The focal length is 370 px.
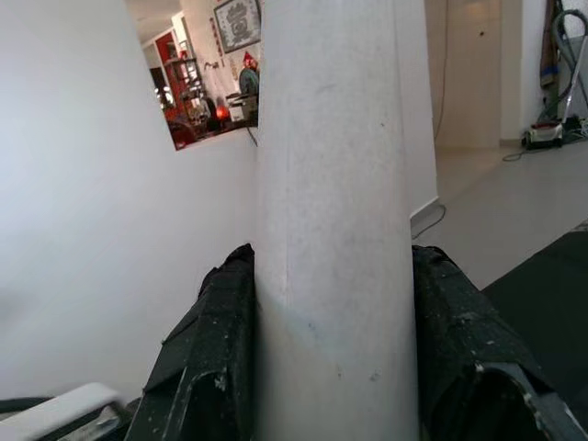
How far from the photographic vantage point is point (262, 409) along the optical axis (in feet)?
0.23

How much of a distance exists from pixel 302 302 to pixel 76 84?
3.124 ft

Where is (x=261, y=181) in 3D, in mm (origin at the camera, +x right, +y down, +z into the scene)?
(-7, -8, 80)

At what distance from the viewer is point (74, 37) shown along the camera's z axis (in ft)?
2.67

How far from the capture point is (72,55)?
2.670ft

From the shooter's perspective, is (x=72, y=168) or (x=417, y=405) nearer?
(x=417, y=405)

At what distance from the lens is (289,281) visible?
70 millimetres

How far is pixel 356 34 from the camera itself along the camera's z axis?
7.5 centimetres

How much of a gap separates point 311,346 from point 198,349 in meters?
0.02

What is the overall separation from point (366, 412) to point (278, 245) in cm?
3.4

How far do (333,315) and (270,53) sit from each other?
5.5 centimetres

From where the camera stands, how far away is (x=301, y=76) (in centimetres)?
7.4

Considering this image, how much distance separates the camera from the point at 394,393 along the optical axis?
6.9 cm

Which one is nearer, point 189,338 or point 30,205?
point 189,338

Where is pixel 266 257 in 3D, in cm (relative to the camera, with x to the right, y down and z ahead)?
(-0.6, 0.8, 7.4)

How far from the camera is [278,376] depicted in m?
0.07

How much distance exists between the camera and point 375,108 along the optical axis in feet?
0.25

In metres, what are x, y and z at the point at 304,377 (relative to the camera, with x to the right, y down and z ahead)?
(0.002, 0.029, 0.067)

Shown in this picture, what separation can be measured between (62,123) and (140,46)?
0.848 ft

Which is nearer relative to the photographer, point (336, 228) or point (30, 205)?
point (336, 228)

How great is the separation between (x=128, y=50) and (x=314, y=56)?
3.162 ft
